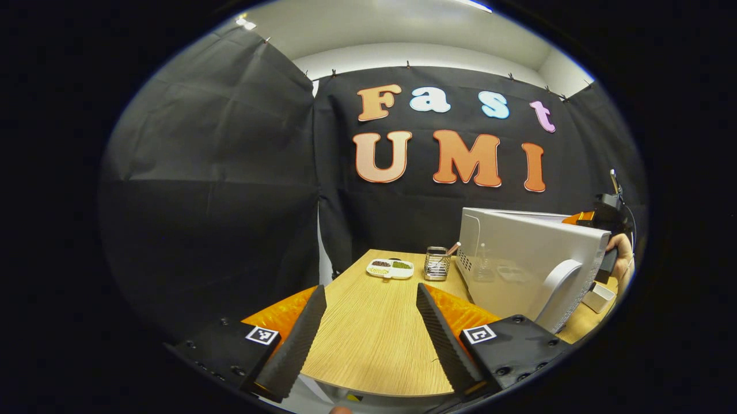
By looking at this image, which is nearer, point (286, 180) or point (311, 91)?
point (286, 180)

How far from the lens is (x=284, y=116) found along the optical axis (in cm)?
77.3

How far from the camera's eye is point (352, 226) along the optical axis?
109.3cm

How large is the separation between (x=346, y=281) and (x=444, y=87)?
1.280 m

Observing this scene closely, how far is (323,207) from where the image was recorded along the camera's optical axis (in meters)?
1.053

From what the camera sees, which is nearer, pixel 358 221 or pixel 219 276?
pixel 219 276

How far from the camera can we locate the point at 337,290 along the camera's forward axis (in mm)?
432

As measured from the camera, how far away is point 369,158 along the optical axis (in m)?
0.963

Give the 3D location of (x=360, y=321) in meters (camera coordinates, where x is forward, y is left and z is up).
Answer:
(0.304, 0.014, -0.247)

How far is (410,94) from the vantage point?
2.946 feet

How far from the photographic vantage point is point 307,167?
0.959 meters

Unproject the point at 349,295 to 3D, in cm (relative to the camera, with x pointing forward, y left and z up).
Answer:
(40.9, 4.6, -23.8)

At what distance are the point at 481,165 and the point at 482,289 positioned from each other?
2.458ft

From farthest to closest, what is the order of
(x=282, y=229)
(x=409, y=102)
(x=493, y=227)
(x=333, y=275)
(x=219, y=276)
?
(x=333, y=275) > (x=409, y=102) > (x=282, y=229) > (x=219, y=276) > (x=493, y=227)

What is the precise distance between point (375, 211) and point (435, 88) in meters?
0.955

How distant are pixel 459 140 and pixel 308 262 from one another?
3.661ft

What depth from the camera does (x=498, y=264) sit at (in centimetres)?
28.9
